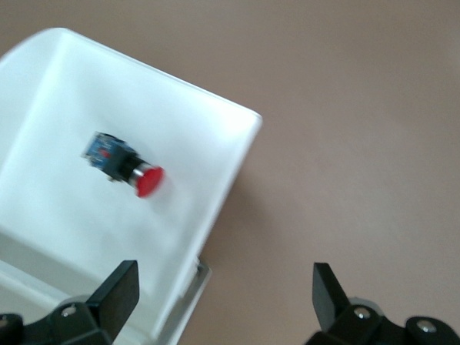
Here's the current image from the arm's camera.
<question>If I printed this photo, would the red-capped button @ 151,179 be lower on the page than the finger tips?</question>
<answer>no</answer>
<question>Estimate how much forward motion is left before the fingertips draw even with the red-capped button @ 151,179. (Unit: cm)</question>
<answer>14.7</answer>
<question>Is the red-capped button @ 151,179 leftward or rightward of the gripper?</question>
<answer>left</answer>
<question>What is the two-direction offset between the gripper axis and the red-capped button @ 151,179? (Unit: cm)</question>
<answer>8.7 to the left and 2.5 up</answer>
